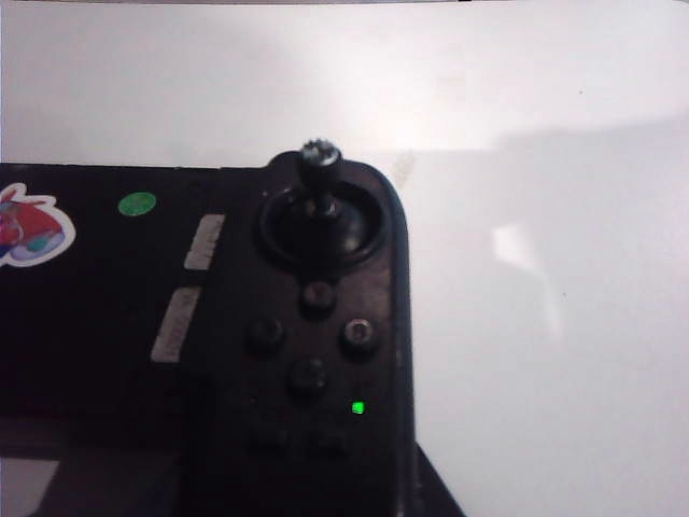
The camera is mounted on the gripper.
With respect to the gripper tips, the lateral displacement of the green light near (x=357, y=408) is 0.01m to the right.
